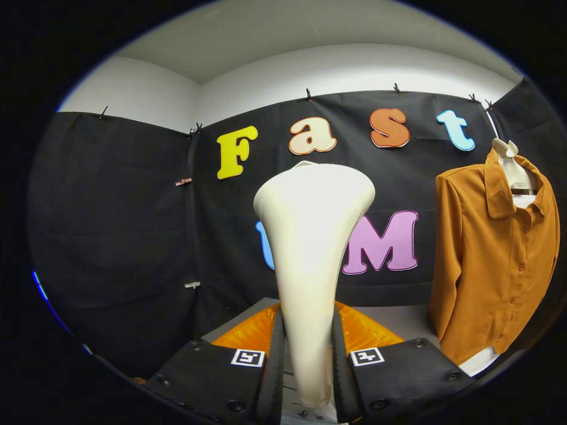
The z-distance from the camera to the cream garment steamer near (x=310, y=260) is 113 mm.
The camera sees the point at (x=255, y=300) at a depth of 1032 mm.
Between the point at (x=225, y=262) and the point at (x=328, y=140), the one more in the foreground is the point at (x=328, y=140).
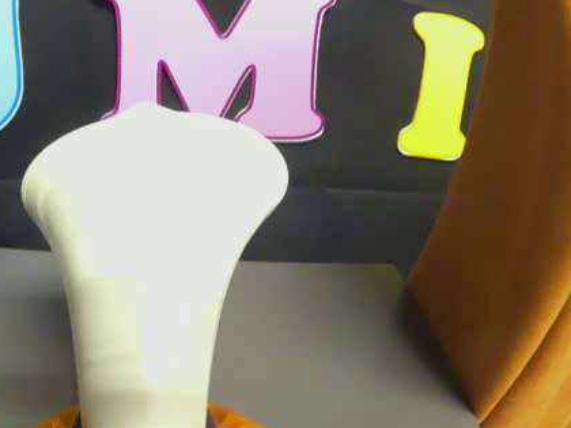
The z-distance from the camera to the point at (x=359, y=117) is 750 mm.
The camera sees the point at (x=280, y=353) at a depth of 296 mm.
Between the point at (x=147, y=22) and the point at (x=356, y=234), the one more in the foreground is the point at (x=147, y=22).
